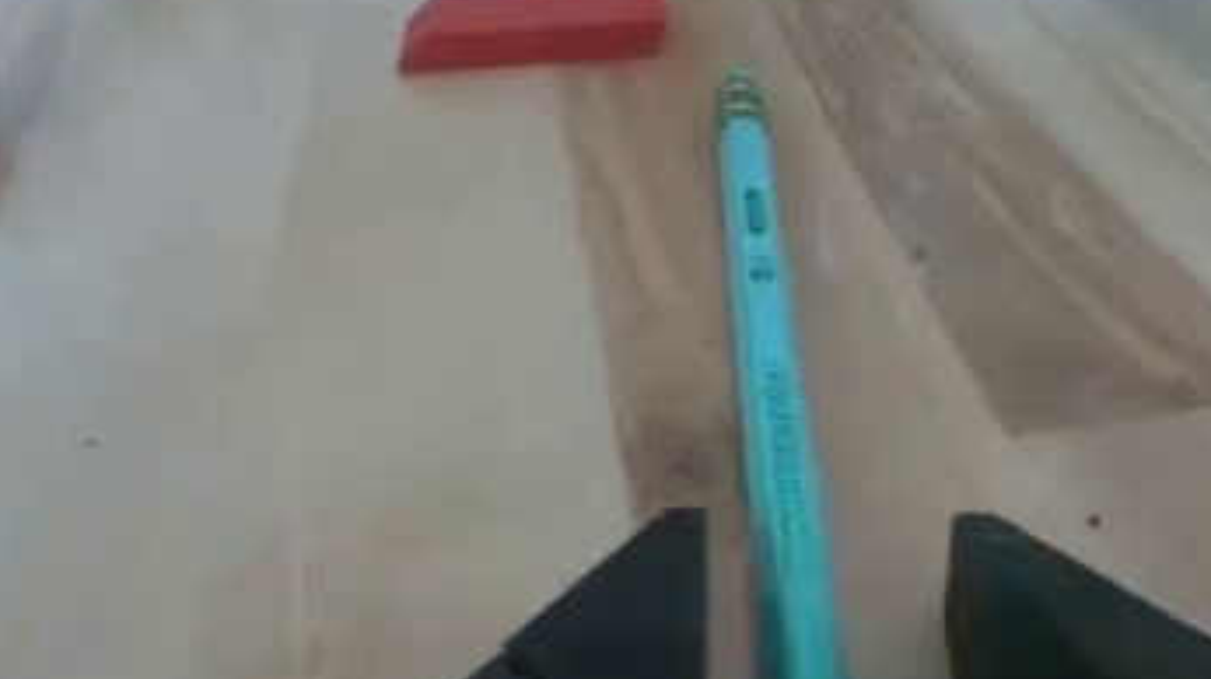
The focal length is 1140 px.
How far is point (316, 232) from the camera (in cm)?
17.1
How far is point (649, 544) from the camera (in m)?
0.096
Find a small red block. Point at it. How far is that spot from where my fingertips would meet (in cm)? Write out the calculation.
Where the fingertips would meet: pixel (835, 553), depth ≈ 10.9 cm
Small red block: pixel (600, 19), depth ≈ 20.8 cm
Forward = object depth - fingertip depth = 20.8 - 10.9 = 9.9 cm
Right of the fingertips ≈ -3.3 cm
Down from the fingertips ≈ -8.1 cm
Distance = sqrt(forward^2 + right^2 + down^2) = sqrt(9.9^2 + (-3.3)^2 + (-8.1)^2) = 13.2 cm
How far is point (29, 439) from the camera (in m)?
0.139
